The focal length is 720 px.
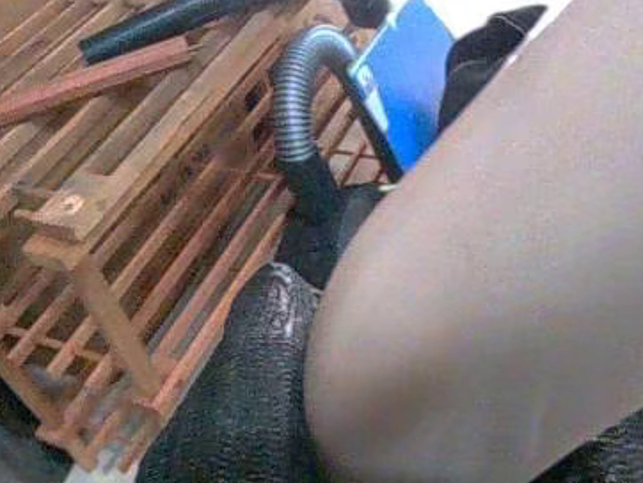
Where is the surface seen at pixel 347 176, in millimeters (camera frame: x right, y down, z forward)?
(27, -66, 742)

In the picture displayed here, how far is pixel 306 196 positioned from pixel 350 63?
13.3cm

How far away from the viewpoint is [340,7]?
2.431ft

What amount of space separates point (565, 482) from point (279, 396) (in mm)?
26

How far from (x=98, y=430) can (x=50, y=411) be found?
0.071 metres

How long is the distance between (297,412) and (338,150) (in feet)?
2.249

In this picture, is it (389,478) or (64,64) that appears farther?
(64,64)

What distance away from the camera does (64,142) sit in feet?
1.768

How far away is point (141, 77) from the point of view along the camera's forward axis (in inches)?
22.58

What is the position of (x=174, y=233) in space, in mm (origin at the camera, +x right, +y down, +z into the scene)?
(-150, -8, 746)

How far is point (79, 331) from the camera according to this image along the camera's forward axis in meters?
0.661

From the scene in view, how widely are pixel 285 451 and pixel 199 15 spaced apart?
1.939ft

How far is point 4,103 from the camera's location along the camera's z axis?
558 millimetres

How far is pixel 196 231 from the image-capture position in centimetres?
72.3

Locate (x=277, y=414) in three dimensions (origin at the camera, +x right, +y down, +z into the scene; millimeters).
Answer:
(-4, 15, 62)

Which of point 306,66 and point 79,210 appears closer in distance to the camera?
point 79,210

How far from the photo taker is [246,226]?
28.84 inches

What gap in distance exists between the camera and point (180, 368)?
24.31 inches

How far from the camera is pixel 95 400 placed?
814 millimetres

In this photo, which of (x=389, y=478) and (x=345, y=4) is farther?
(x=345, y=4)

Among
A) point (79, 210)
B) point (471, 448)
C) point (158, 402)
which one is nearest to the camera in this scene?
point (471, 448)

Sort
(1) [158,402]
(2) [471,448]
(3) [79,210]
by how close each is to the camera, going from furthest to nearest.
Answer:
(1) [158,402] > (3) [79,210] > (2) [471,448]
